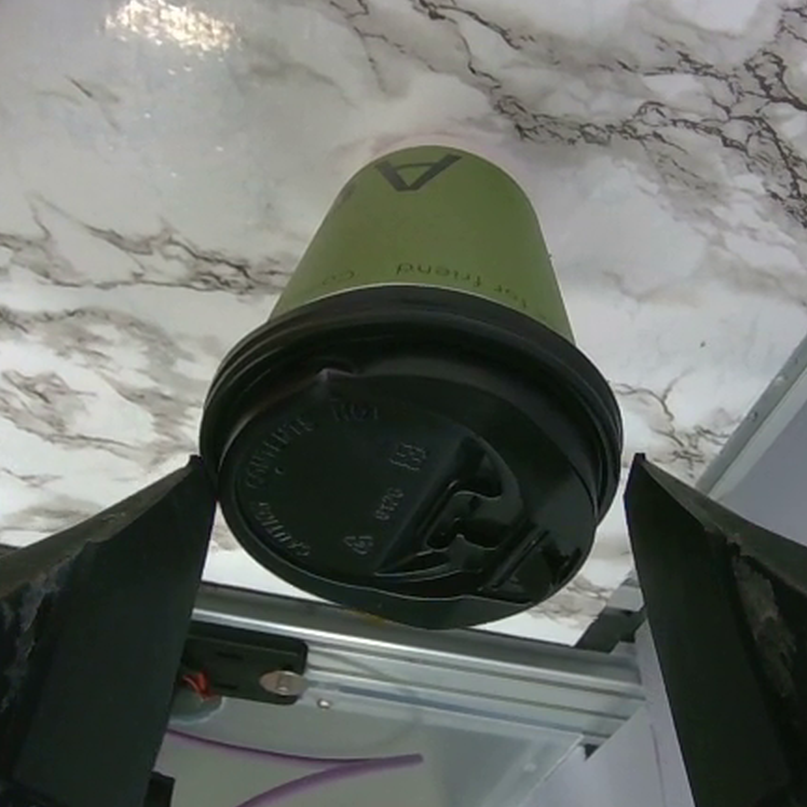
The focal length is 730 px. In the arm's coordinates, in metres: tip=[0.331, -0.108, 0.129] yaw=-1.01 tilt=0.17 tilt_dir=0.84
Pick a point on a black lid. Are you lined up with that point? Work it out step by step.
Black lid: at (410, 442)
Spot straight below the gripper: (416, 477)
Gap right in the image ≈ -0.001 m
Gap up in the image ≈ 0.014 m
Image right, in the arm's axes = (cos(yaw), sin(yaw)) = (cos(-1.01), sin(-1.01)) = (0.532, -0.847)
Image up, in the arm's axes = (-sin(yaw), cos(yaw)) = (0.847, 0.532)
Move = gap right · image right + gap up · image up = -0.001 · (0.532, -0.847) + 0.014 · (0.847, 0.532) = (0.011, 0.008) m
Goal = tip + move = (0.331, -0.108) + (0.011, 0.008) = (0.342, -0.100) m
Distance to move = √(0.011² + 0.008²) = 0.014 m
Lined up (within 0.02 m)? 0.014 < 0.02, so yes
